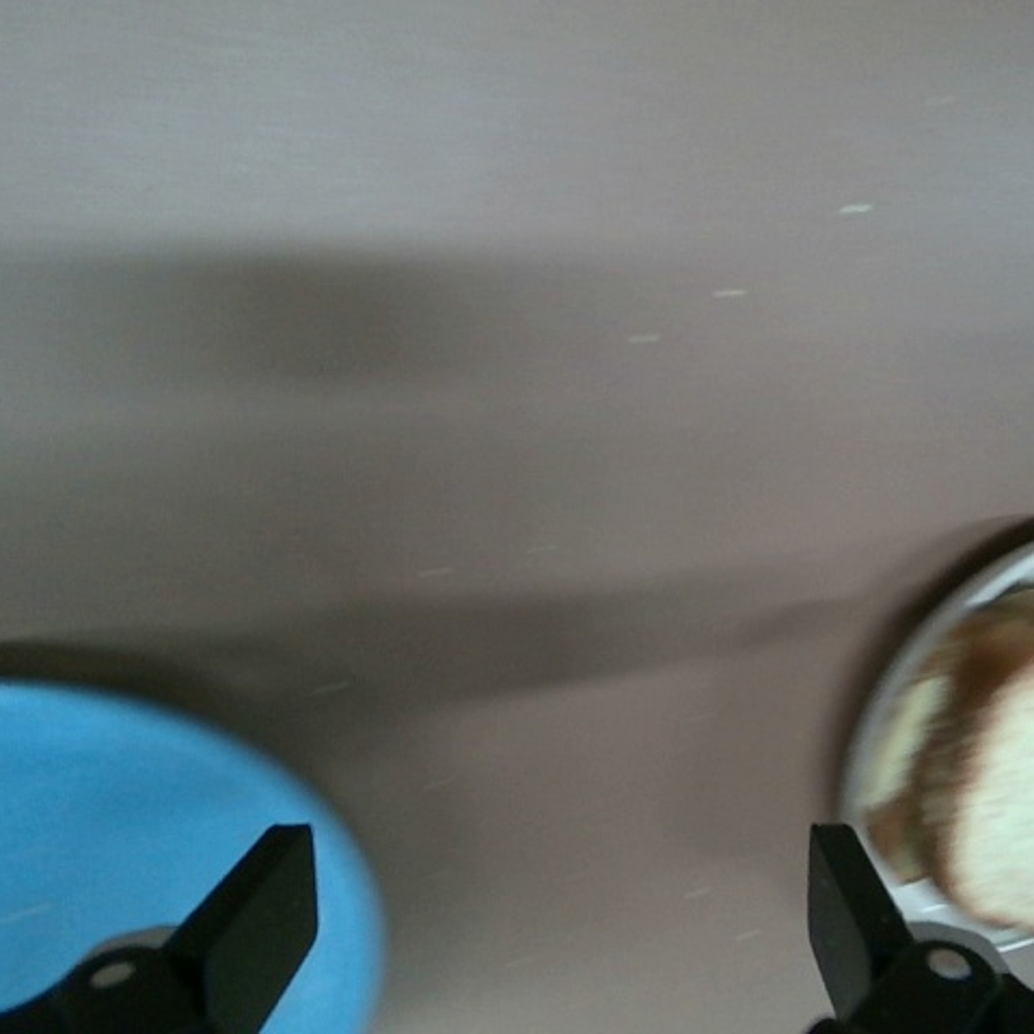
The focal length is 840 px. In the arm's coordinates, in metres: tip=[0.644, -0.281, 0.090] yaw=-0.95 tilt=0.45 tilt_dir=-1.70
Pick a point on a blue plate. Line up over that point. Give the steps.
Blue plate: pixel (85, 812)
Going straight down, the gripper lands at: (468, 612)
Gap right in the image ≈ -0.111 m
Gap up in the image ≈ -0.036 m
Image right, in the arm's axes = (cos(yaw), sin(yaw)) = (cos(-0.95), sin(-0.95)) = (0.582, -0.813)
Image up, in the arm's axes = (-sin(yaw), cos(yaw)) = (0.813, 0.582)
Move = gap right * image right + gap up * image up = -0.111 * (0.582, -0.813) + (-0.036) * (0.813, 0.582) = (-0.094, 0.069) m
Target = tip + move = (0.644, -0.281) + (-0.094, 0.069) = (0.550, -0.212) m
Distance to move = sqrt((-0.094)^2 + 0.069^2) = 0.117 m
Lined up before the move (within 0.02 m)? 0.117 >= 0.02, so no
